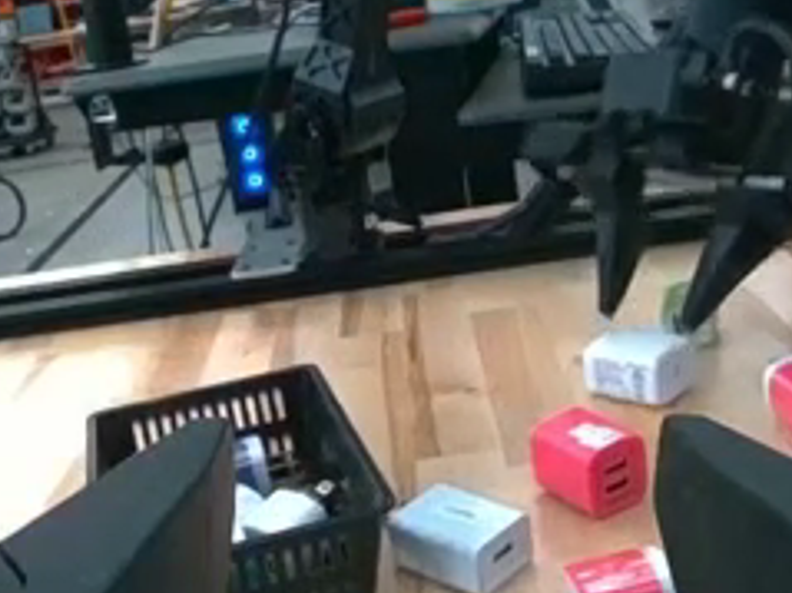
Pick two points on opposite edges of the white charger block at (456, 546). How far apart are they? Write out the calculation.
Physical span ≈ 3.7 cm
Edges: (444, 581), (476, 494)
Span in pixels = √((476 - 444)² + (581 - 494)²) = 93 px
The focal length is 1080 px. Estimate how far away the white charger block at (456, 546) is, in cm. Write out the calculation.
Distance = focal length × physical span / span in pixels = 1080 × 3.7 / 93 = 43.0 cm
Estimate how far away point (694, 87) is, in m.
0.530
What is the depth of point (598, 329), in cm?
64.3
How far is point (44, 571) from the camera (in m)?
0.071
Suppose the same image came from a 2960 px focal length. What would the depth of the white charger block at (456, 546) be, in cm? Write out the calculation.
Distance = focal length × physical span / span in pixels = 2960 × 3.7 / 93 = 117.8 cm
